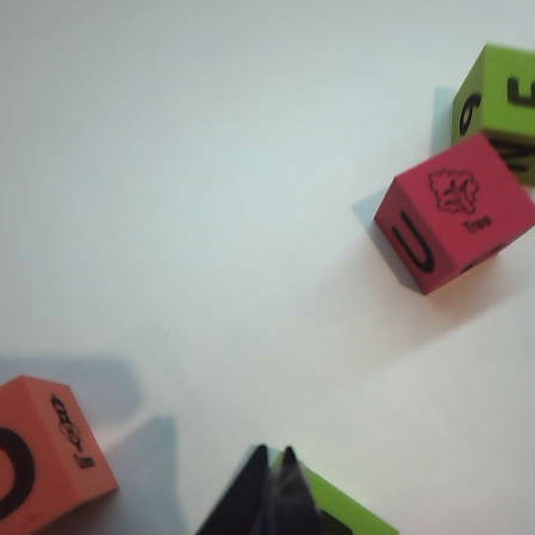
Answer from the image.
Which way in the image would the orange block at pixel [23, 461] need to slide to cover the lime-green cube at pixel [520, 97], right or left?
right
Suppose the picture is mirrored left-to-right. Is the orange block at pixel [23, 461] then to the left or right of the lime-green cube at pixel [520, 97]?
right
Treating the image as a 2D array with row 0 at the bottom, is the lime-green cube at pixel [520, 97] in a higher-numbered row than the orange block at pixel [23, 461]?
yes
